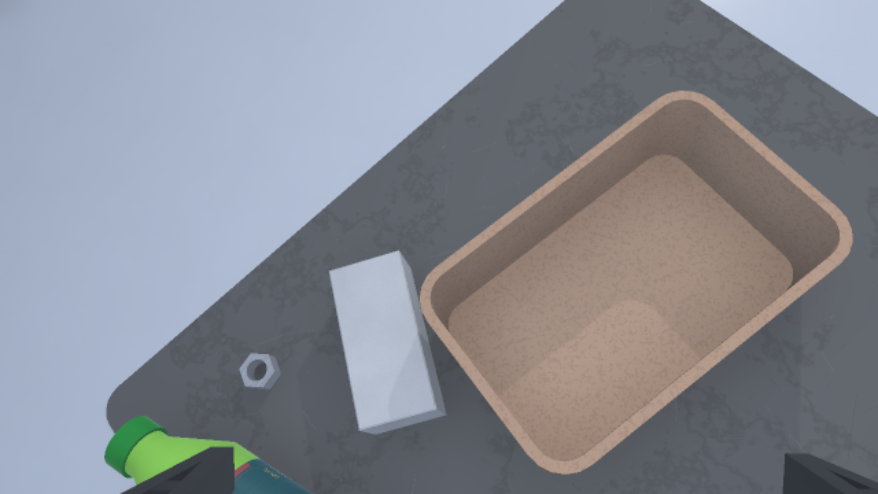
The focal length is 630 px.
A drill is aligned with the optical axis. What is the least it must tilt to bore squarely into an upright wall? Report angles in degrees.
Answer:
68
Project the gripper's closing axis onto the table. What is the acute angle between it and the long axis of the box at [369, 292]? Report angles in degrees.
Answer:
75
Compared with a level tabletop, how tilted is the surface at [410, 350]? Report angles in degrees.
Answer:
0
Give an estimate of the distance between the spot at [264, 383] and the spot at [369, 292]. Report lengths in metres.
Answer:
0.08
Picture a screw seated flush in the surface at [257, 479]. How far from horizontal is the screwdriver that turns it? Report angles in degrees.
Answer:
33
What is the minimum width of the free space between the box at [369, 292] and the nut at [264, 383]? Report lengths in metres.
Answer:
0.05
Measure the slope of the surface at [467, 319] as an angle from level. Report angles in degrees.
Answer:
0
